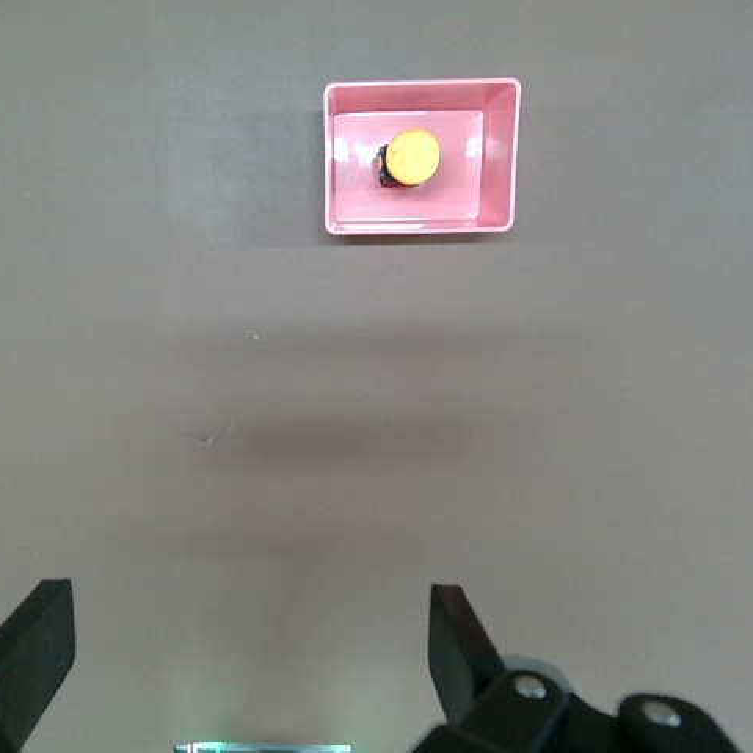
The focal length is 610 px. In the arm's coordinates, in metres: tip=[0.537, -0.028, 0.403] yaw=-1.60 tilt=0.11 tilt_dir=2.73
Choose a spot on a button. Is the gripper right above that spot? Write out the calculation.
Button: at (413, 156)
Where the gripper would land: (298, 350)
Error right in the image ≈ 0.087 m
Error up in the image ≈ 0.158 m
Image right, in the arm's axes = (cos(yaw), sin(yaw)) = (cos(-1.60), sin(-1.60)) = (-0.029, -1.000)
Image up, in the arm's axes = (-sin(yaw), cos(yaw)) = (1.000, -0.029)
Move = error right * image right + error up * image up = 0.087 * (-0.029, -1.000) + 0.158 * (1.000, -0.029) = (0.155, -0.092) m
New position = tip + move = (0.537, -0.028) + (0.155, -0.092) = (0.692, -0.120) m
Distance to move = sqrt(0.155^2 + (-0.092)^2) = 0.180 m
Lined up (within 0.02 m)? 0.180 >= 0.02, so no
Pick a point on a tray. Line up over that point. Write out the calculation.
Tray: at (419, 226)
Where the gripper would land: (298, 350)
Error right in the image ≈ 0.103 m
Error up in the image ≈ 0.108 m
Image right, in the arm's axes = (cos(yaw), sin(yaw)) = (cos(-1.60), sin(-1.60)) = (-0.029, -1.000)
Image up, in the arm's axes = (-sin(yaw), cos(yaw)) = (1.000, -0.029)
Move = error right * image right + error up * image up = 0.103 * (-0.029, -1.000) + 0.108 * (1.000, -0.029) = (0.105, -0.106) m
New position = tip + move = (0.537, -0.028) + (0.105, -0.106) = (0.642, -0.134) m
Distance to move = sqrt(0.105^2 + (-0.106)^2) = 0.149 m
Lined up already (within 0.02 m)? 0.149 >= 0.02, so no
